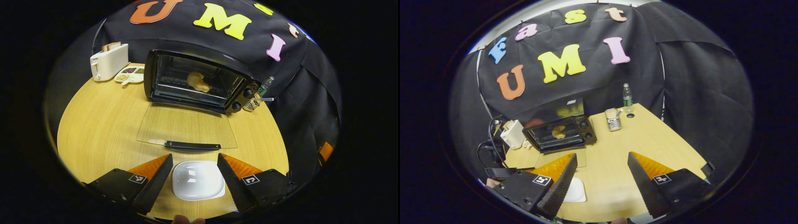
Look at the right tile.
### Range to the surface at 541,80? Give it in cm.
about 69.1 centimeters

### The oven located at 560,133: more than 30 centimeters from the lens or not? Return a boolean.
true

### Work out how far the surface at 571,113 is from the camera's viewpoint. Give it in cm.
about 43.5 centimeters

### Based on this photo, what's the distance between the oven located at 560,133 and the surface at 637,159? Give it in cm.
about 47.2 centimeters

